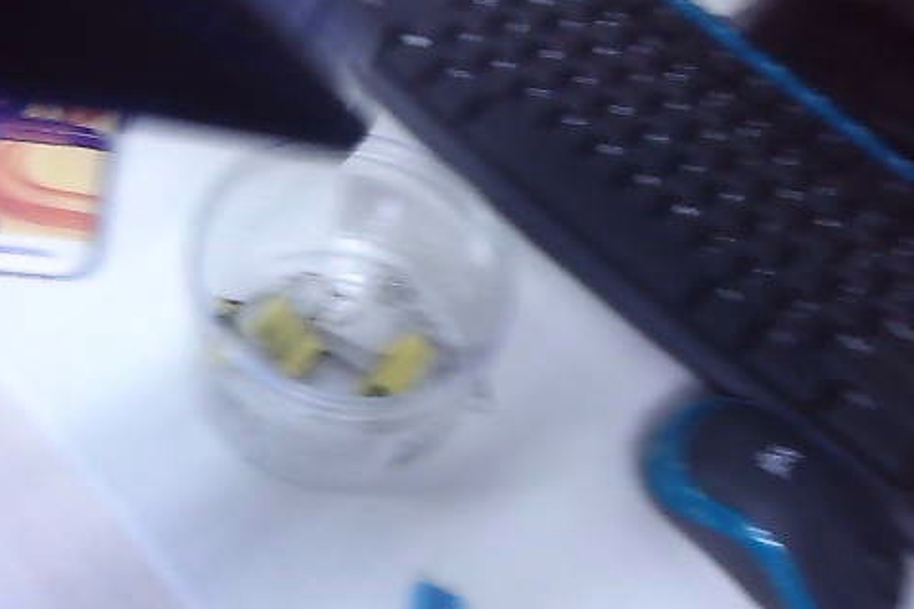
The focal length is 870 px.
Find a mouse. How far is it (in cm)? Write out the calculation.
Position in the image: (773, 502)
Opposite edges: (730, 573), (840, 455)
Span in pixels = sqrt((840 - 730)**2 + (573 - 455)**2) = 161 px
Actual span ~ 5.3 cm
Depth = focal length * actual span / span in pixels = 870 * 5.3 / 161 = 28.6 cm
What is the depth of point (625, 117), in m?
0.361
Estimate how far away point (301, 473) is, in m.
0.294
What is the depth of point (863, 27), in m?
0.403
